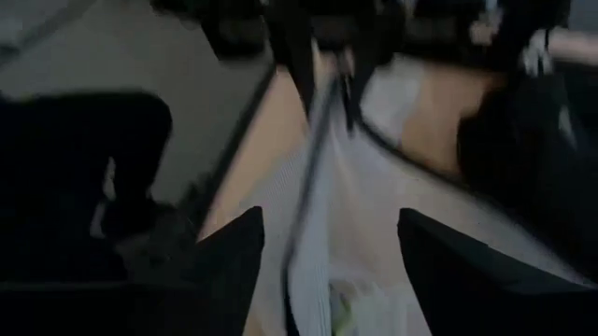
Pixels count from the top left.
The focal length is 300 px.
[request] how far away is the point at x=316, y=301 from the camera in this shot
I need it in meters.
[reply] 0.299 m.
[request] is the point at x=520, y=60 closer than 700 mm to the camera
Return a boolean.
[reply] True
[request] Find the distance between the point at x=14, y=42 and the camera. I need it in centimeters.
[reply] 158.1 cm.
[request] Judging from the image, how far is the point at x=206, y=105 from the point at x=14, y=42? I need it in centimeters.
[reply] 111.0 cm.
